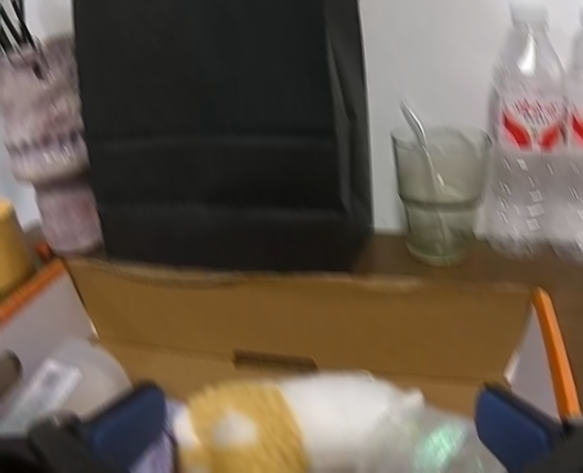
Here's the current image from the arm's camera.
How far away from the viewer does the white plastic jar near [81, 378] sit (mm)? 221 mm
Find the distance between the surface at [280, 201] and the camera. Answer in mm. 407 mm
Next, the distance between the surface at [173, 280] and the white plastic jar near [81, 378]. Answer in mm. 110 mm
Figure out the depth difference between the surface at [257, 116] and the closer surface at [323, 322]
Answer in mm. 83 mm
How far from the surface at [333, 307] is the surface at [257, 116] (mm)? 172 mm
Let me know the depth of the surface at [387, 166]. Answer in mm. 481 mm
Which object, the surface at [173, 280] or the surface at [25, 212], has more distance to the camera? The surface at [25, 212]
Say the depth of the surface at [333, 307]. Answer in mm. 292 mm
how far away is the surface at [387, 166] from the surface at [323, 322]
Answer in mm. 232 mm
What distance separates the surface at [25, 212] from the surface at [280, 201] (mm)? 503 mm
